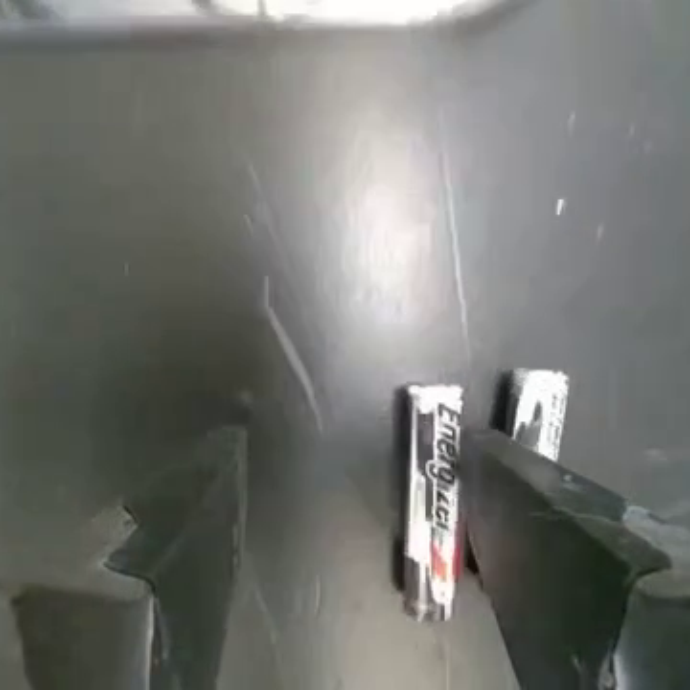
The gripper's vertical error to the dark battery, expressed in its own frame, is 0.9 centimeters down.
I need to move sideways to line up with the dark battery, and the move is 1.5 centimeters to the right.
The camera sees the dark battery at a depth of 11.3 centimeters.
